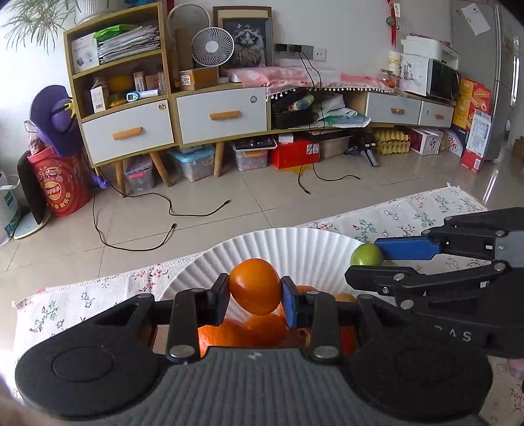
In distance from the camera, the red bucket at pixel (66, 188) compared with the orange tomato at pixel (230, 333) is farther.
Which way the green fruit at pixel (368, 255) moves to reach the orange fruit at pixel (255, 287), left or right in the image: left.
Sliding the orange tomato at pixel (230, 333) over to the white ribbed plate at pixel (313, 256) would move it in the image in this vertical direction: up.
